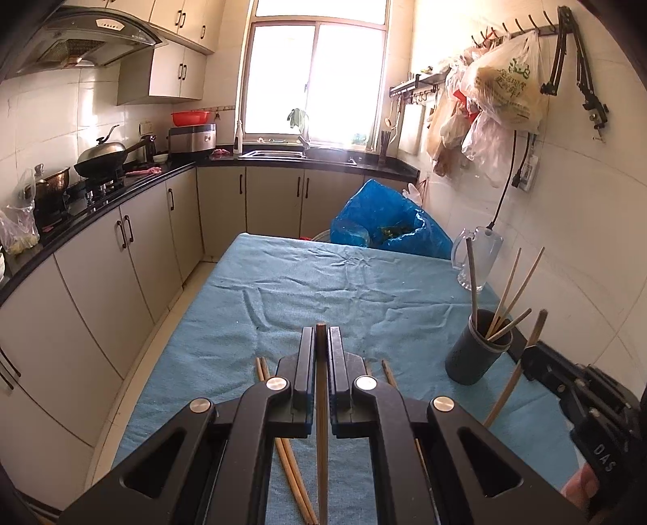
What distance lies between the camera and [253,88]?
1.62 m

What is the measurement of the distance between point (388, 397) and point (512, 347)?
0.49 m

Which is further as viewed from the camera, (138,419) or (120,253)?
(120,253)

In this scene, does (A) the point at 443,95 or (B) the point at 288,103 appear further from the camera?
(B) the point at 288,103

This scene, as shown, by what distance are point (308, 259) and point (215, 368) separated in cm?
34.1

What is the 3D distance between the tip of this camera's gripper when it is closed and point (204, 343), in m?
0.28

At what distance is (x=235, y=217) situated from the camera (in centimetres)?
157.9

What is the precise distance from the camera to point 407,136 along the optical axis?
1.46m

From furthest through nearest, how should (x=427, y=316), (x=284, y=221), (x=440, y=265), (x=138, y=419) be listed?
1. (x=284, y=221)
2. (x=440, y=265)
3. (x=427, y=316)
4. (x=138, y=419)

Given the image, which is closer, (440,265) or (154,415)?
(154,415)

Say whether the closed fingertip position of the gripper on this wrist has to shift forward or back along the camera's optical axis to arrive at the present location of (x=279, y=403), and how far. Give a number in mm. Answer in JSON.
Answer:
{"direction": "back", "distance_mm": 57}

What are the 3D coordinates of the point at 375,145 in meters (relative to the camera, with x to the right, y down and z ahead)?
(0.433, -1.007, 1.789)

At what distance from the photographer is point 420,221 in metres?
0.75

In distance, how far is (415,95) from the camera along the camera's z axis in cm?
130.1

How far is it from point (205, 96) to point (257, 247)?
6.072 feet

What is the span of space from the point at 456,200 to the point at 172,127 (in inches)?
82.34

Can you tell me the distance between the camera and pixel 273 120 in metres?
1.79

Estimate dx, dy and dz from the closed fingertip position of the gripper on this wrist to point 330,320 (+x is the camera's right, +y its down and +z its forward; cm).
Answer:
(1.7, 5.1, 28.9)

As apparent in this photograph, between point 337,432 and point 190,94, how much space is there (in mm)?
2144

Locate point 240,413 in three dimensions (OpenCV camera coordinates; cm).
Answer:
(-2.4, 4.3, 6.3)

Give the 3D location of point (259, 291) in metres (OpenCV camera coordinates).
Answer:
(-0.116, 0.040, 0.460)

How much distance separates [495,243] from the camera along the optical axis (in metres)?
0.48

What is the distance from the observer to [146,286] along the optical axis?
1.02m

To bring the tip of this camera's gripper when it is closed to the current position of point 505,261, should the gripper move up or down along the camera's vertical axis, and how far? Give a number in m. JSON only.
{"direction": "up", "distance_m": 0.063}

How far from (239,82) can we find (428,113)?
1455mm

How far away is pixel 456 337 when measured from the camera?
0.41m

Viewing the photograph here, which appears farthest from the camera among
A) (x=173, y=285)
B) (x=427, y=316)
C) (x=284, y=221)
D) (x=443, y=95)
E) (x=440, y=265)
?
(x=284, y=221)
